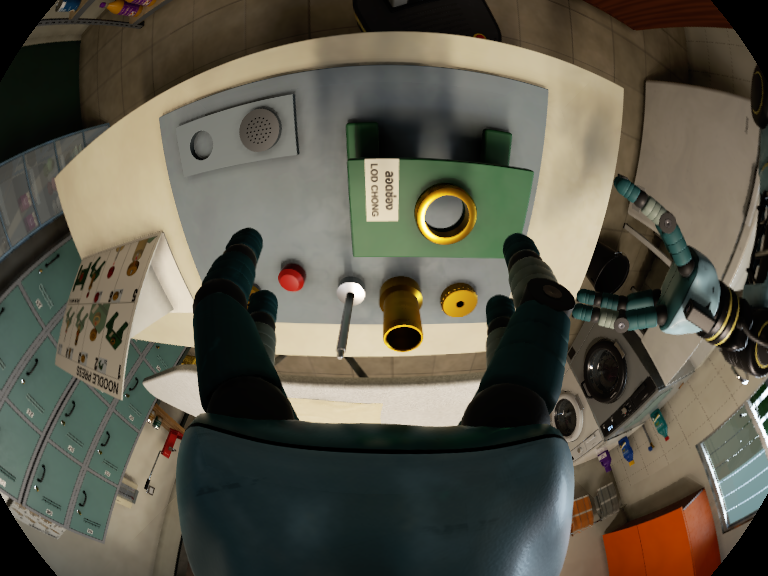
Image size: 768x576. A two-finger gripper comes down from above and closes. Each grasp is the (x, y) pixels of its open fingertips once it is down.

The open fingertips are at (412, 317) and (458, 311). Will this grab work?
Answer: No

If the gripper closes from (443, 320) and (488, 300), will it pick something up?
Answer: No

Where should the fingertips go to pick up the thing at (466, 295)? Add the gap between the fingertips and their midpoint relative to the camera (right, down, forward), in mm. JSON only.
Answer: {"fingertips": [[448, 317], [473, 278]], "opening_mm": 86, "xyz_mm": [126, 18, 419]}

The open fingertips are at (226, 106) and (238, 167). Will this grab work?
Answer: Yes

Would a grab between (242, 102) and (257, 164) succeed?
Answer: Yes

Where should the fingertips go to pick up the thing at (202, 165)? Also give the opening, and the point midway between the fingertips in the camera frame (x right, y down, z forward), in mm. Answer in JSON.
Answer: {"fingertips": [[228, 105], [236, 168]], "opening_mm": 90, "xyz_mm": [-202, -200, 267]}

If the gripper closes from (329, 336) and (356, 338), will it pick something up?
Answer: Yes

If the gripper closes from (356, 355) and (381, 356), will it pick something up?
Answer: No

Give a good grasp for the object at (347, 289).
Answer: [[329, 336], [356, 340]]

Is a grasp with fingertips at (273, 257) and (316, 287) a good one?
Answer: Yes

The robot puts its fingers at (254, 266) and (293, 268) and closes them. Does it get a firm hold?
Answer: No

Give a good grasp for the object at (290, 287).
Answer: [[277, 264], [311, 283]]

